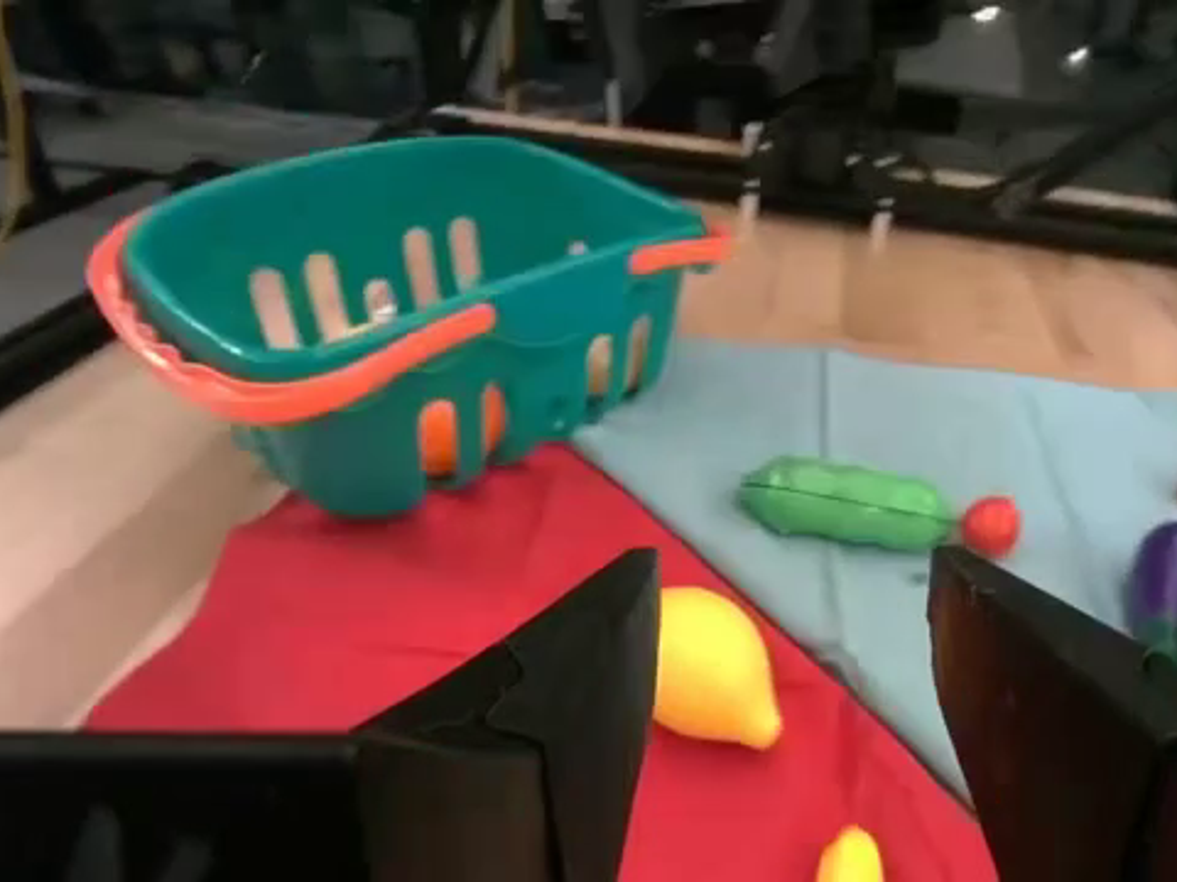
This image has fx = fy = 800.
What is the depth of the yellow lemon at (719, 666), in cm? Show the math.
Actual size: about 4.3 cm
Opposite edges: (716, 741), (723, 599)
Apparent size = sqrt((723 - 716)^2 + (741 - 599)^2) = 142 px
Depth = focal length * actual size / apparent size = 800 * 4.3 / 142 = 24.2 cm
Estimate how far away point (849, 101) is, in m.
0.610
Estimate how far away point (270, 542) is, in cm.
29.2
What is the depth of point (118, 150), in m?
2.818
